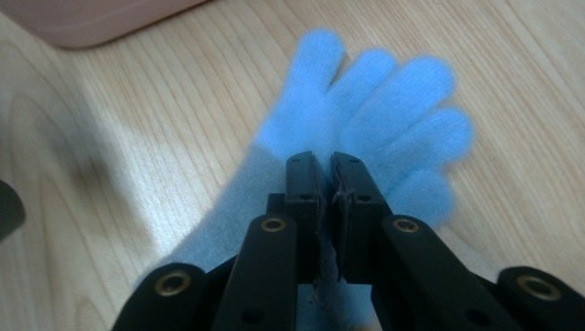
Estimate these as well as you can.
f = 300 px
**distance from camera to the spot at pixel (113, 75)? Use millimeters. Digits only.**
128

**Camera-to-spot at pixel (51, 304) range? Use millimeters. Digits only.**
102

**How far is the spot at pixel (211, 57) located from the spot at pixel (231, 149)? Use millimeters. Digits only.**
44

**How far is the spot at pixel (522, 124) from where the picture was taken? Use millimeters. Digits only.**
123

